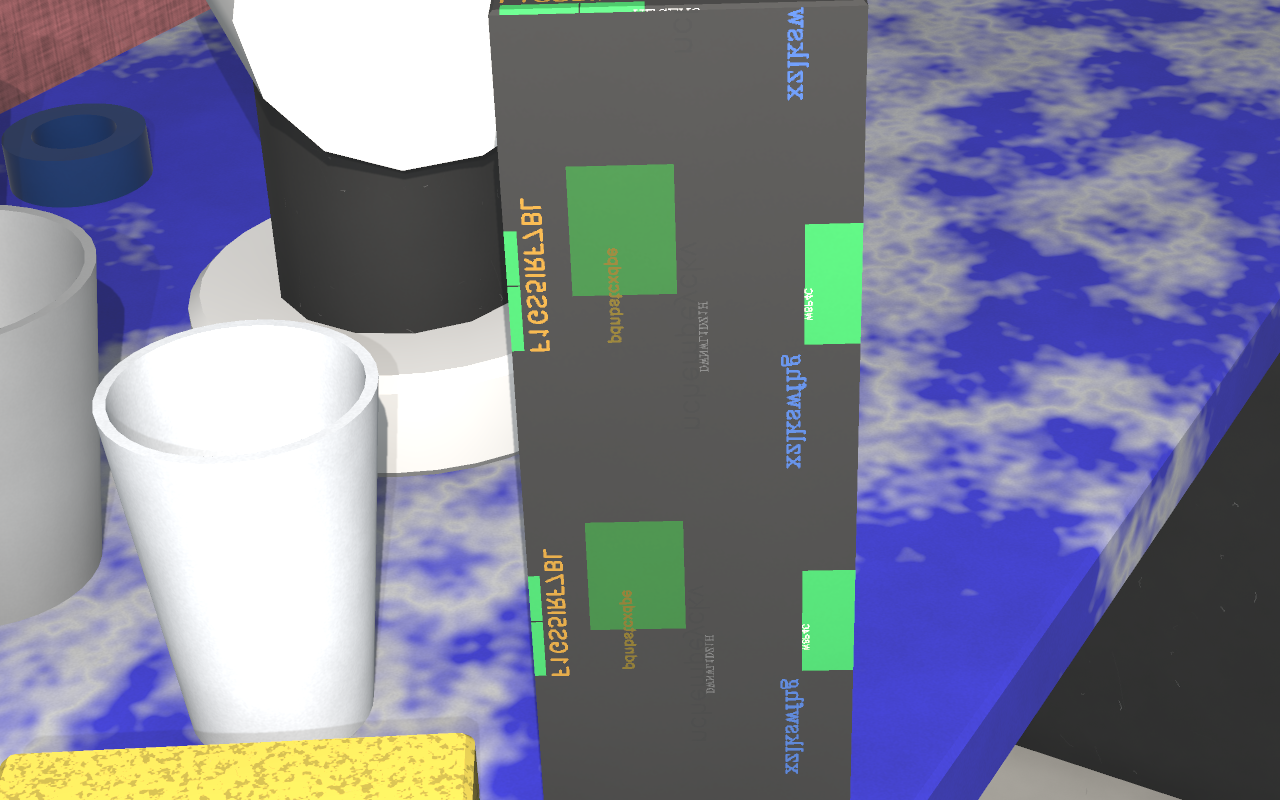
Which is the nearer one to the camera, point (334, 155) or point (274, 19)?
point (274, 19)

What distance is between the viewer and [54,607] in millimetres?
601

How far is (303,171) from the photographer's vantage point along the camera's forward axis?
0.64 metres

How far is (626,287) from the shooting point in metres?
0.44

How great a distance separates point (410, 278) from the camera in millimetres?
646

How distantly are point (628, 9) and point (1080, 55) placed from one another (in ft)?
1.79

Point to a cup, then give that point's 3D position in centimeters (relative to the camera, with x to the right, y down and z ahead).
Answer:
(254,523), at (-8.7, 2.8, 49.6)

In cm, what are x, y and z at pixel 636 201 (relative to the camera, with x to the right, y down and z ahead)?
(-0.1, -3.9, 42.8)

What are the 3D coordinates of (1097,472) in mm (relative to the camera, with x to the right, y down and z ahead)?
(134, 21, 643)

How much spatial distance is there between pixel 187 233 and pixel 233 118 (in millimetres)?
104

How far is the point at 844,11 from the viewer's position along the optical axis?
407 millimetres

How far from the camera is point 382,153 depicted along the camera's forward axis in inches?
23.83

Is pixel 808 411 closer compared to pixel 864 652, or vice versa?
pixel 808 411

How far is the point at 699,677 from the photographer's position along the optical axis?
488 mm

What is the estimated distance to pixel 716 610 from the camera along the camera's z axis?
1.569 feet

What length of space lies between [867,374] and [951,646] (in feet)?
0.47

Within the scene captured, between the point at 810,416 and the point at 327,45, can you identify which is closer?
the point at 810,416

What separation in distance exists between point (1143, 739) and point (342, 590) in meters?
1.16
